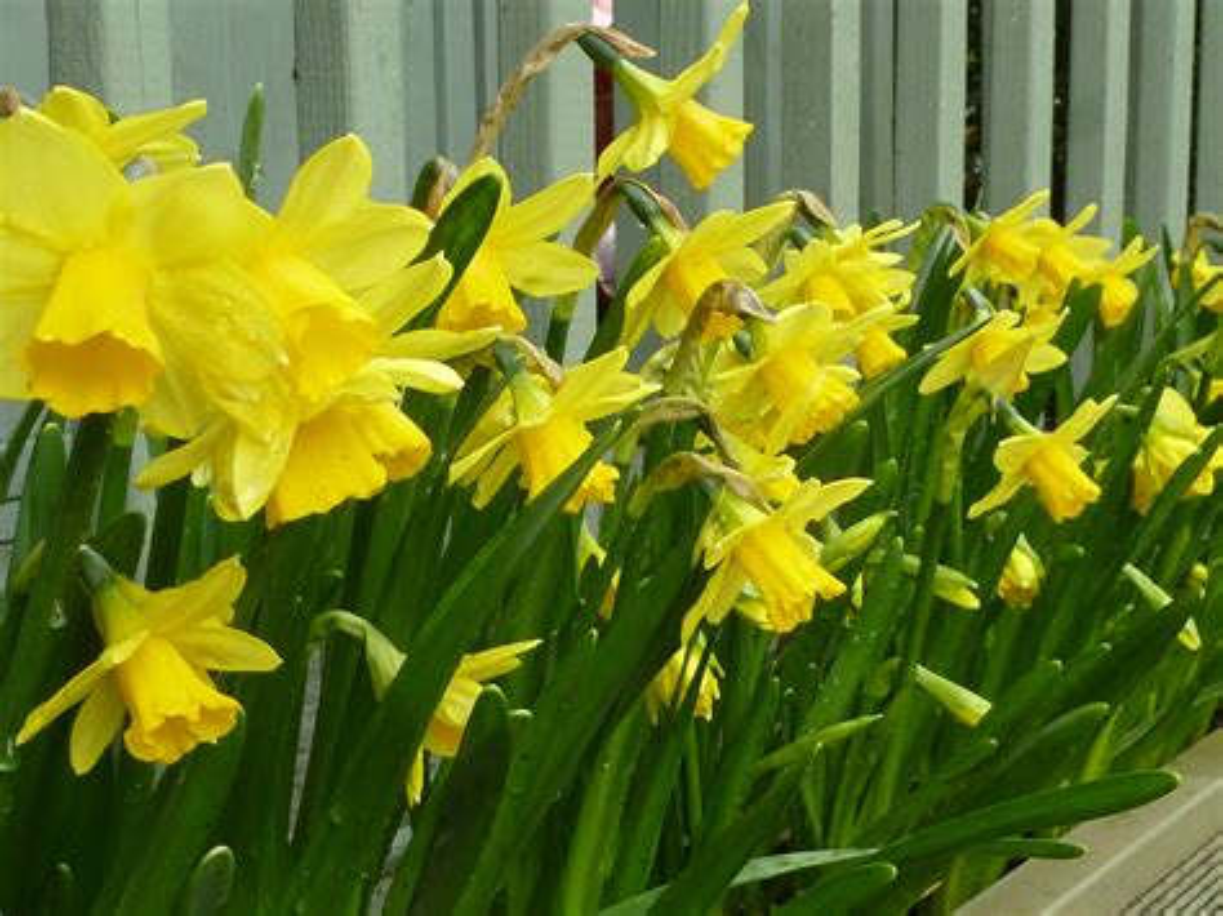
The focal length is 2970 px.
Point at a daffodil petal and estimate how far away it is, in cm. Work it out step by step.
Location: (96, 726)
Opposite edges: (76, 772), (112, 679)
Size in the image = √((112 − 76)² + (772 − 679)²) = 100 px
Real size ≈ 2.5 cm
Distance from the camera = focal length × real size ÷ size in the image = 2970 × 2.5 ÷ 100 = 74.2 cm
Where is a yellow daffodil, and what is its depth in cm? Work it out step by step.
Location: (156, 667)
Opposite edges: (70, 749), (243, 581)
Size in the image = √((243 − 70)² + (749 − 581)²) = 241 px
Real size ≈ 6.0 cm
Distance from the camera = focal length × real size ÷ size in the image = 2970 × 6.0 ÷ 241 = 73.9 cm
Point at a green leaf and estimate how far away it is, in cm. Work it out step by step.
Location: (460, 236)
Opposite edges: (416, 326), (488, 176)
Size in the image = √((488 − 416)² + (326 − 176)²) = 166 px
Real size ≈ 4.5 cm
Distance from the camera = focal length × real size ÷ size in the image = 2970 × 4.5 ÷ 166 = 80.5 cm
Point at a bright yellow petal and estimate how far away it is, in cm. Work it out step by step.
Location: (225, 648)
Opposite edges: (174, 641), (279, 659)
Size in the image = √((279 − 174)² + (659 − 641)²) = 107 px
Real size ≈ 2.7 cm
Distance from the camera = focal length × real size ÷ size in the image = 2970 × 2.7 ÷ 107 = 74.9 cm
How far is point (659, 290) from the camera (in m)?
0.95
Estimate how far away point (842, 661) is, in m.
1.07
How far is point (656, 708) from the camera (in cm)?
96.2
